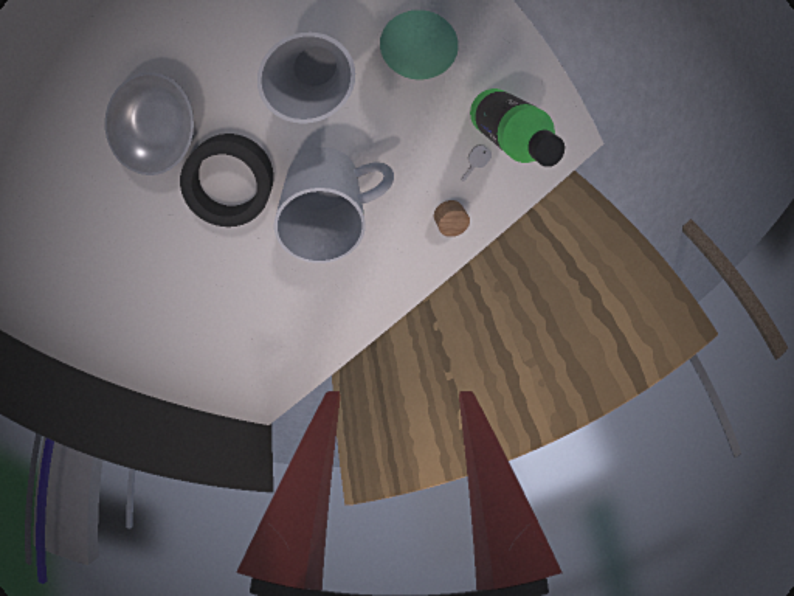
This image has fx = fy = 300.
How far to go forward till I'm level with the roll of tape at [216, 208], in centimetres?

I'd say 21.7cm.

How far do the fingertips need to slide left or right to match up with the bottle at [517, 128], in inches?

3.9in to the right.

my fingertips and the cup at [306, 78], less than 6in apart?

no

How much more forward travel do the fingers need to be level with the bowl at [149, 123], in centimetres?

About 18.9cm.

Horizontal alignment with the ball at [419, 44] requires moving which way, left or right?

Right.

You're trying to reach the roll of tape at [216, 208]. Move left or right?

It's left for the roll of tape at [216, 208].

